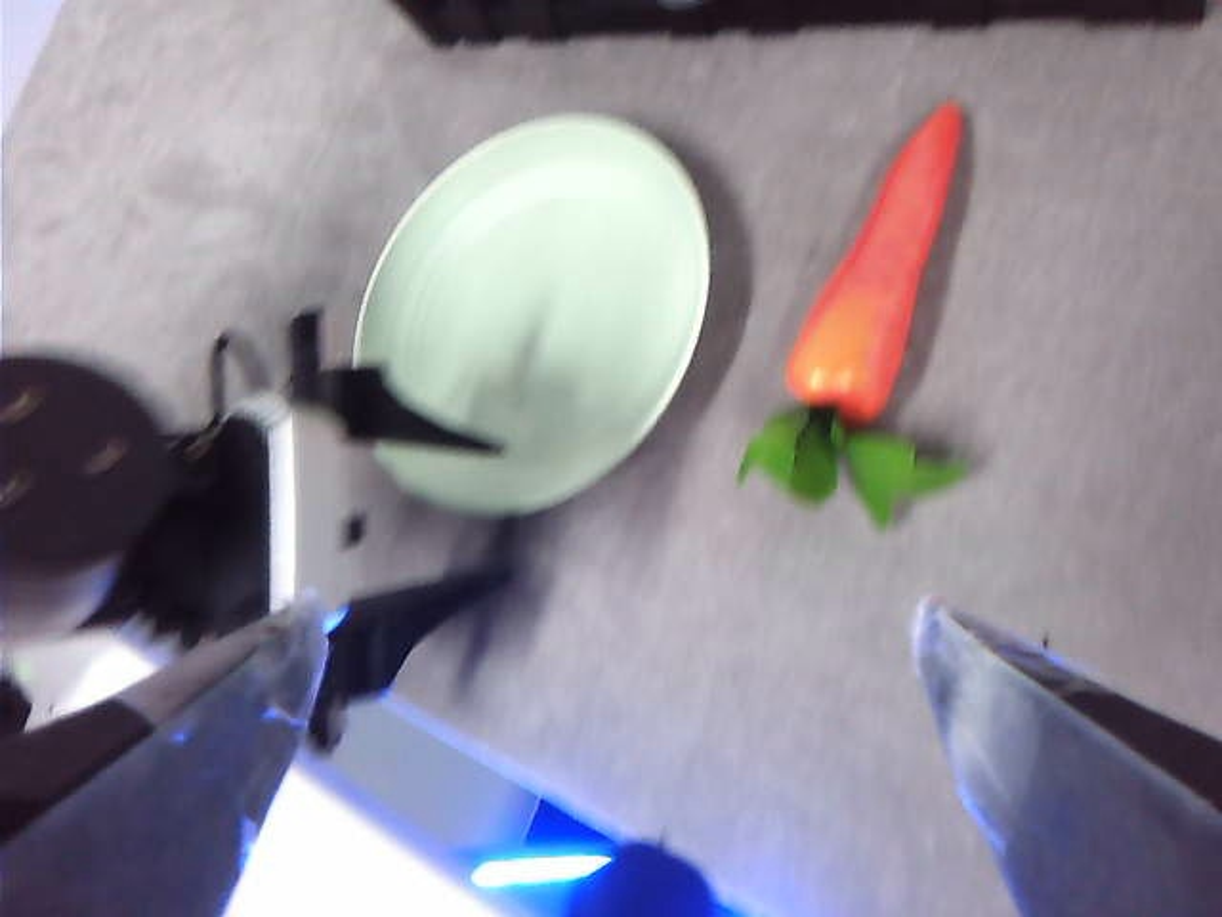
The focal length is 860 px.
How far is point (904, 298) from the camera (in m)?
0.33
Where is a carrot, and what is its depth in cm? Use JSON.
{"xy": [869, 289], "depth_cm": 33.4}
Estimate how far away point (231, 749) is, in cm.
10.2
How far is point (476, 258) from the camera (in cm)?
46.7
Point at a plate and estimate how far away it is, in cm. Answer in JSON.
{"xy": [545, 289], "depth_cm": 44.1}
